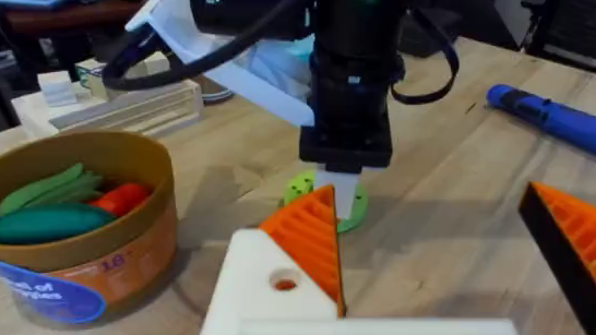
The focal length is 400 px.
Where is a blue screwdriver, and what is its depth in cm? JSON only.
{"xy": [593, 133], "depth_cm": 53.5}
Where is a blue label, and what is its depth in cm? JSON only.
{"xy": [61, 300], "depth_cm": 27.2}
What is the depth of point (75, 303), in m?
0.278
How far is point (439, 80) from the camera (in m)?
0.729
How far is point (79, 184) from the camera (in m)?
0.330
